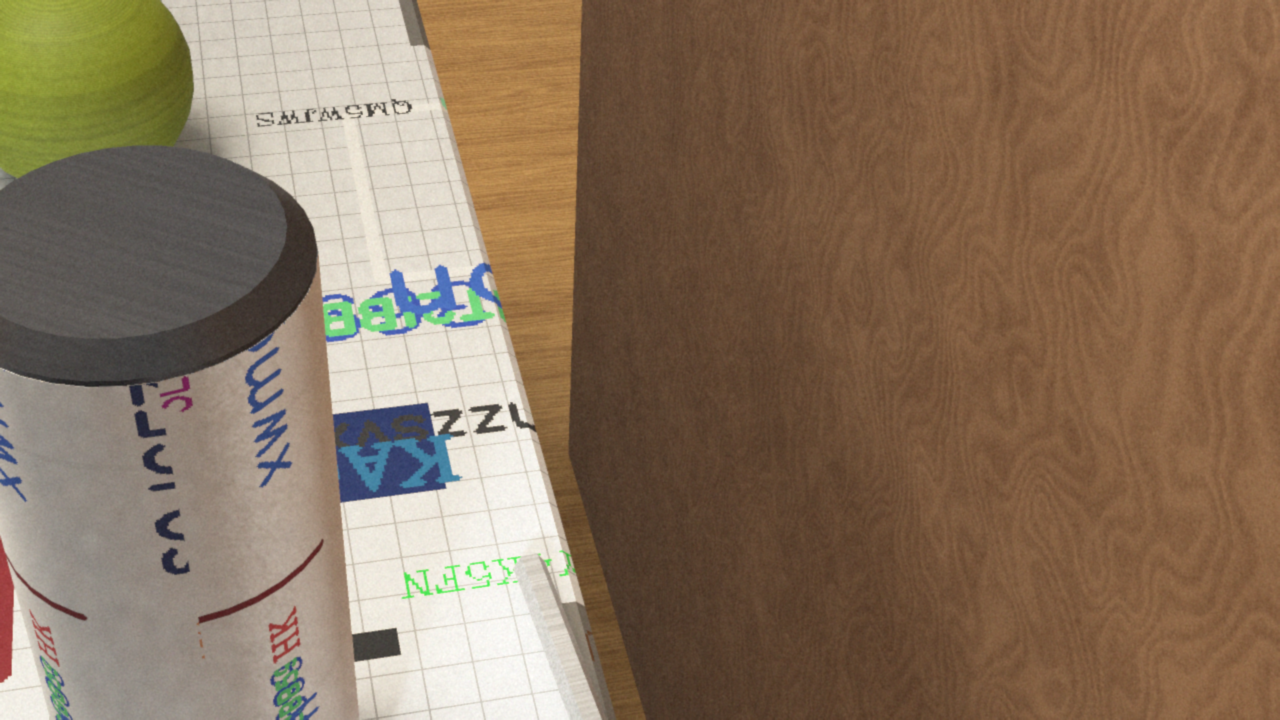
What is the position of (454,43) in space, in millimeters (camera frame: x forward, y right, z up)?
(1748, -179, 306)

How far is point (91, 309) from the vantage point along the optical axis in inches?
9.60

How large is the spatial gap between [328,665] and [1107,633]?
0.253m

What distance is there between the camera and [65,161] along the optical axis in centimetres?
26.9

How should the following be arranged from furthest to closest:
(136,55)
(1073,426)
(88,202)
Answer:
1. (1073,426)
2. (136,55)
3. (88,202)

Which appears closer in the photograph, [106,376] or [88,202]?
[106,376]

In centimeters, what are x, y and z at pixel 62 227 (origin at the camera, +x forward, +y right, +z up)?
(25.7, -8.2, 1.9)

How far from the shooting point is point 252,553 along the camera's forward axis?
270mm

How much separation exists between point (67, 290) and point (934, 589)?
412 mm

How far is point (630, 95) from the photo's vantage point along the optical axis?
980 millimetres

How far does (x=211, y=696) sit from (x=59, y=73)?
0.218 m

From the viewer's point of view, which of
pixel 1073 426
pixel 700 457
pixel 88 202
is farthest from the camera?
pixel 700 457

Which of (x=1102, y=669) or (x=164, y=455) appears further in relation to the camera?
(x=1102, y=669)

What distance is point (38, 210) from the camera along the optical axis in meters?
0.260

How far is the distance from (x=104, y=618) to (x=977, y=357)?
334 millimetres

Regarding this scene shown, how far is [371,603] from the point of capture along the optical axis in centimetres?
38.2

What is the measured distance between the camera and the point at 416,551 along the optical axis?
1.292ft

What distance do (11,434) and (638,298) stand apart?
0.777 m

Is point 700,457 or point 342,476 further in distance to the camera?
point 700,457

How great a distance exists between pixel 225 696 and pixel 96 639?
0.023 m

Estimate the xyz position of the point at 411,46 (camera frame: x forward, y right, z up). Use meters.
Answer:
(0.549, -0.069, 0.095)

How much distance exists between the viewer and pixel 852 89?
2.065 feet

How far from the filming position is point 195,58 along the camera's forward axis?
1.765ft
